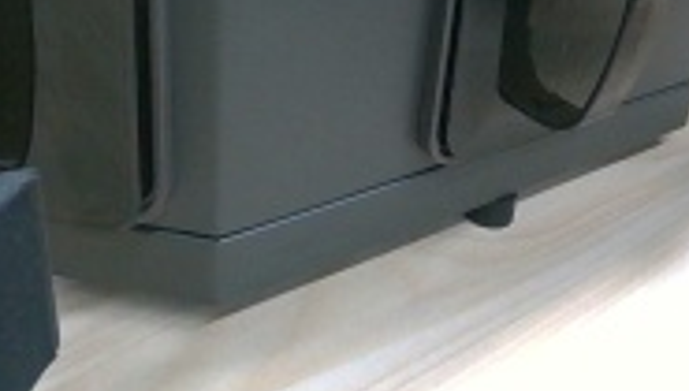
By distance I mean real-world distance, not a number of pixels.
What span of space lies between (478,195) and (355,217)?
1.82 inches

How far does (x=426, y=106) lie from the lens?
19.6 centimetres

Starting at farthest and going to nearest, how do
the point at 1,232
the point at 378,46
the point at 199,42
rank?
1. the point at 378,46
2. the point at 199,42
3. the point at 1,232

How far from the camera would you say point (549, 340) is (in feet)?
0.659

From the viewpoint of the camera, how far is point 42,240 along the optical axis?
0.296 feet

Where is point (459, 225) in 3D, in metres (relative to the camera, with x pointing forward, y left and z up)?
(0.240, -0.034, -0.008)

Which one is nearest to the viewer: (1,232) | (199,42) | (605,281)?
(1,232)

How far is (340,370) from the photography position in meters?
0.187

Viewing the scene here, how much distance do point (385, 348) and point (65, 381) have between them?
0.072m

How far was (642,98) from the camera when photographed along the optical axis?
261 millimetres

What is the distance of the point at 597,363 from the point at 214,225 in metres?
0.097

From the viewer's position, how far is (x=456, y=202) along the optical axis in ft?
0.749

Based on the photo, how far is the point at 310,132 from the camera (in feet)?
0.588

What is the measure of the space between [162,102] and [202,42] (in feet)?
0.049

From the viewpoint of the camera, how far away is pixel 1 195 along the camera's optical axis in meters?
0.083

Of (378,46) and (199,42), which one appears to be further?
(378,46)

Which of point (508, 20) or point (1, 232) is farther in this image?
point (508, 20)

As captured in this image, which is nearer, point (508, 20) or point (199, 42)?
point (199, 42)

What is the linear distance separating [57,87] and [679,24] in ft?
0.619

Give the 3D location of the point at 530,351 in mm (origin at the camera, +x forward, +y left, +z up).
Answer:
(197, -45, -37)

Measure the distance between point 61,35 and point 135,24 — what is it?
0.015 m

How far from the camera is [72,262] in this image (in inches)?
7.54

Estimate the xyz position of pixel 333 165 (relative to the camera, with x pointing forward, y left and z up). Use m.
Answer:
(0.189, 0.002, 0.007)
